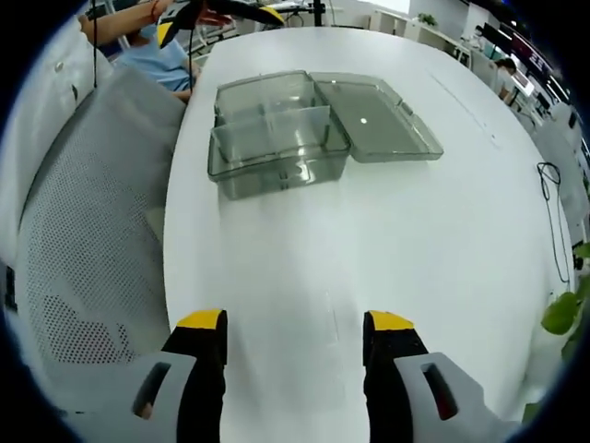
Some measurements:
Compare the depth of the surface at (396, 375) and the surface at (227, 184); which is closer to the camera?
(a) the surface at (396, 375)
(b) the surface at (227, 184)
a

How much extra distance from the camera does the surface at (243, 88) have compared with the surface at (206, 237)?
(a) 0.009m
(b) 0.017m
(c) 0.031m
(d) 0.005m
c

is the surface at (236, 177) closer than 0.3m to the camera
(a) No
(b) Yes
b

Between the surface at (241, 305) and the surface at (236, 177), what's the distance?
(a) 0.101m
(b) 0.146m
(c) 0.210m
a

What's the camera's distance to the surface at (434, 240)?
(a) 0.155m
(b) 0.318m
a

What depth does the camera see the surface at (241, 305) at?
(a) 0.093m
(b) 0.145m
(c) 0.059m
b

